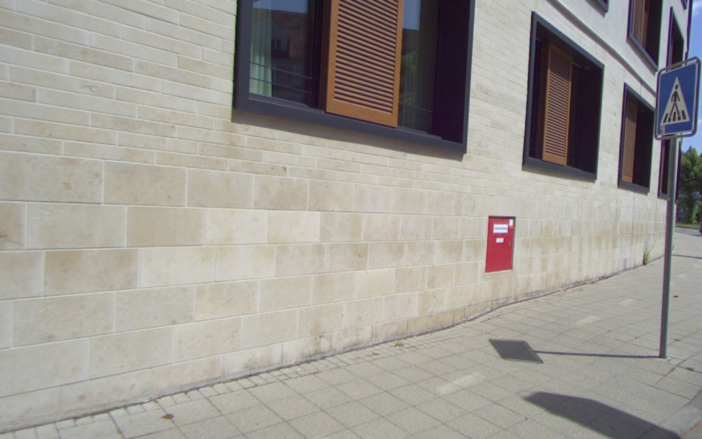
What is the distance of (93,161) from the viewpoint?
3.16 meters

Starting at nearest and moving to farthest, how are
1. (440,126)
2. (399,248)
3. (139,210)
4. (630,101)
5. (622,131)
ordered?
(139,210)
(399,248)
(440,126)
(622,131)
(630,101)

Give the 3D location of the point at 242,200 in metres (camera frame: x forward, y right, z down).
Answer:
(3.89, -0.83, -0.14)

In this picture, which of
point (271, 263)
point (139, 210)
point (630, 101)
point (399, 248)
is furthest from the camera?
point (630, 101)

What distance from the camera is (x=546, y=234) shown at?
24.4 ft

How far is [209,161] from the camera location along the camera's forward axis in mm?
3680

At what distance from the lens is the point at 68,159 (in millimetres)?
3075

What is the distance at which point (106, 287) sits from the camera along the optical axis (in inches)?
128

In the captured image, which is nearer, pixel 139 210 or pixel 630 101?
pixel 139 210

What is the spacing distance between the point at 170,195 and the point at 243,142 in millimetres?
690

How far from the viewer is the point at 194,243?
3.66 m

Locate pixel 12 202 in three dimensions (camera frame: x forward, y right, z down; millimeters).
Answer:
(2911, -1898, -94)

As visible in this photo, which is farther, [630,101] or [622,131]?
[630,101]

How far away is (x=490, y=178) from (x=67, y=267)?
15.6 ft

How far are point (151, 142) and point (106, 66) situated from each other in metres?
0.51

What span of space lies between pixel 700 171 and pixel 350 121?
88.1 m

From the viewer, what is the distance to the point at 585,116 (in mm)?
9008

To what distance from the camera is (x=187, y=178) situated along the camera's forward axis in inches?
141

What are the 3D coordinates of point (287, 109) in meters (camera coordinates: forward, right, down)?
(4.53, -0.56, -0.97)

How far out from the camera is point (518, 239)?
6.83m

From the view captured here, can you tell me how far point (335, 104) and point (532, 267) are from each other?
4.20 m

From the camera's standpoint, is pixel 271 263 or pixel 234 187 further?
pixel 271 263

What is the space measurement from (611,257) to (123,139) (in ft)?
30.8
